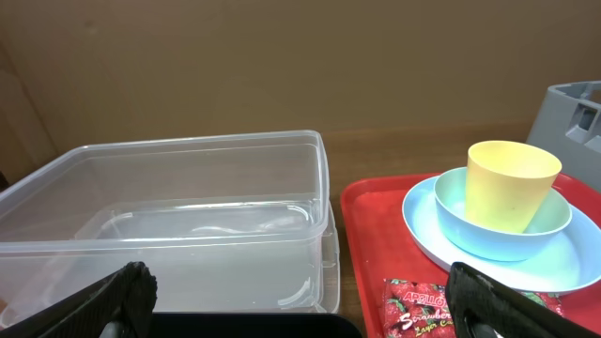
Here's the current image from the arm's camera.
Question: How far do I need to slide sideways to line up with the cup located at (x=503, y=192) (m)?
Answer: 0.189 metres right.

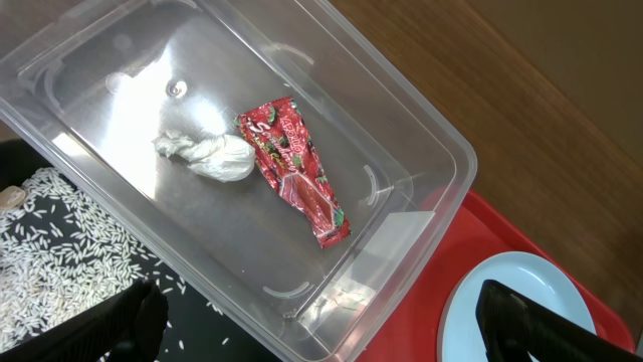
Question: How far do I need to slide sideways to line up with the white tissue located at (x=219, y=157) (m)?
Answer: 0.077 metres left.

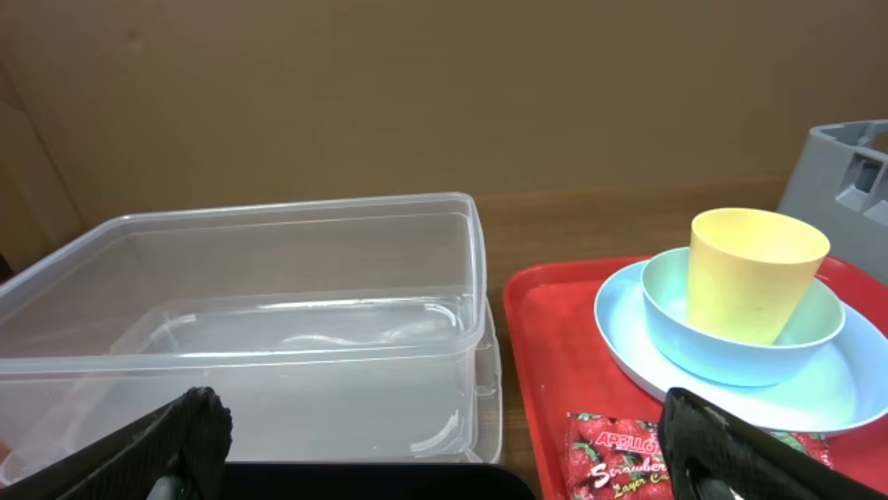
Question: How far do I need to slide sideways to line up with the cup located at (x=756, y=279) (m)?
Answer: 0.192 metres right.

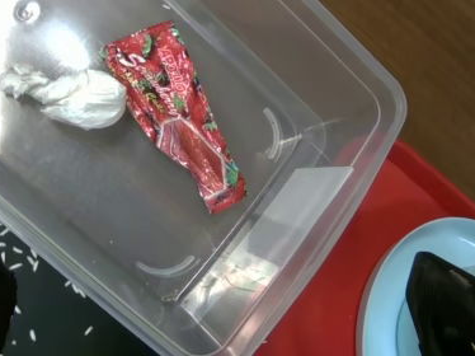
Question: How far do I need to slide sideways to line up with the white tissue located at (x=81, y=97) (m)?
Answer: 0.077 metres left.

